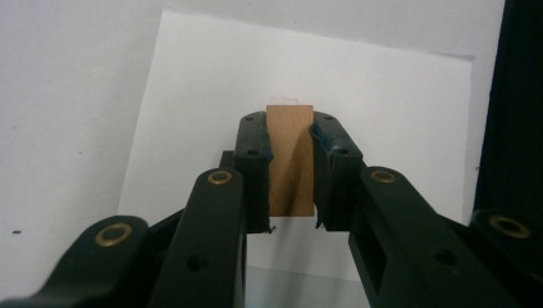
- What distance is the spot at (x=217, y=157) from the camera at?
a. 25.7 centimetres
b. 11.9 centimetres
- b
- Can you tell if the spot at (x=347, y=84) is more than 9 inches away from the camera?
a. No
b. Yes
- a
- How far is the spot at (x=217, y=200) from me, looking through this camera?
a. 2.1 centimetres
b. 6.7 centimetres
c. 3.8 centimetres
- b
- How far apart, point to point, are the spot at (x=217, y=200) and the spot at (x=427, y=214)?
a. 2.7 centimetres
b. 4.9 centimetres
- b
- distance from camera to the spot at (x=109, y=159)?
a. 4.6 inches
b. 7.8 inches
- a
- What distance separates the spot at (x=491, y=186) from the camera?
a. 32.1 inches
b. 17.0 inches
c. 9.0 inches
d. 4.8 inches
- d
